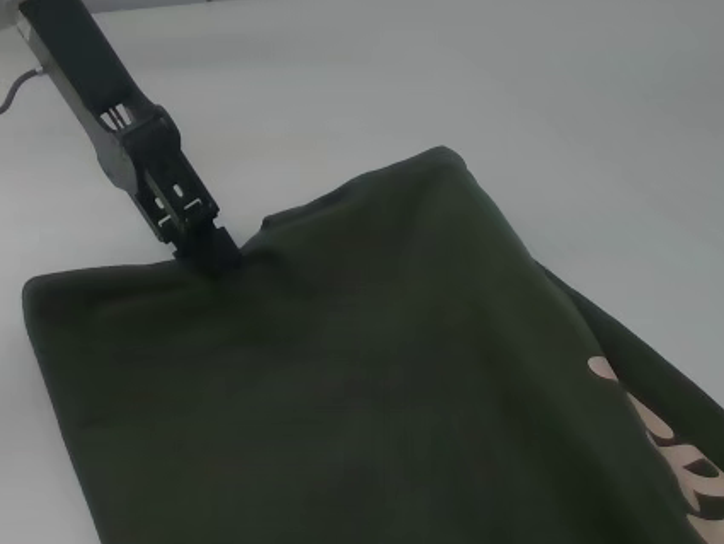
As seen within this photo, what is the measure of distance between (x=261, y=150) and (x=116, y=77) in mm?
192

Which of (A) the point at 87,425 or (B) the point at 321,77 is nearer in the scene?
(A) the point at 87,425

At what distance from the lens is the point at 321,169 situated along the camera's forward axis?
629 mm

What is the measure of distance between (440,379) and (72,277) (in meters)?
0.194

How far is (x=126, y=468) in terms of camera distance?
16.53 inches

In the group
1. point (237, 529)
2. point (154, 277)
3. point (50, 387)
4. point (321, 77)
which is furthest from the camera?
point (321, 77)

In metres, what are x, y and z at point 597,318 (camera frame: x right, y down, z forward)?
(0.116, 0.023, 0.516)

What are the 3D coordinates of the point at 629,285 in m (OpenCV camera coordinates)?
(0.138, 0.007, 0.538)

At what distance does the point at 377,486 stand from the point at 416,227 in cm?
18.2

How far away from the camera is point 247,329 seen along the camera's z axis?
494 mm

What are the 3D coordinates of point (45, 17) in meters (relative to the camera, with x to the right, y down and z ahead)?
(-0.137, -0.110, 0.443)

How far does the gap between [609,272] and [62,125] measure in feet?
1.174

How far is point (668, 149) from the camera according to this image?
2.186 feet

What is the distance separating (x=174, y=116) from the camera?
68.1 centimetres

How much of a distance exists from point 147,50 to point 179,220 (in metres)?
0.321

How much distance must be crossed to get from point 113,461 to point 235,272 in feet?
0.452

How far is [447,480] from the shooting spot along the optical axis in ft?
1.387

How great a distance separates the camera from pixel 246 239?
0.561 meters

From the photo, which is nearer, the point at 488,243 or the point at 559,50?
the point at 488,243

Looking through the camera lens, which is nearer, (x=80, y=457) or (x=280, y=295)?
(x=80, y=457)

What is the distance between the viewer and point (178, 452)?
1.401ft

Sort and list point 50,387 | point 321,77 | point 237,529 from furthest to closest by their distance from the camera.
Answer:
point 321,77, point 50,387, point 237,529

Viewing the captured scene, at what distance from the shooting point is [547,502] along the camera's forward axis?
415mm
